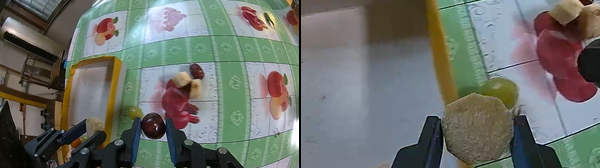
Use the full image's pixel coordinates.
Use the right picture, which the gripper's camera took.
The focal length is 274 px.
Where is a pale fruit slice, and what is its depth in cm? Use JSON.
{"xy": [478, 131], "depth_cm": 11.3}
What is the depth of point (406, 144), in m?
0.19
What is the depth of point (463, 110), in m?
0.12
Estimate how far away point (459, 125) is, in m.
0.11
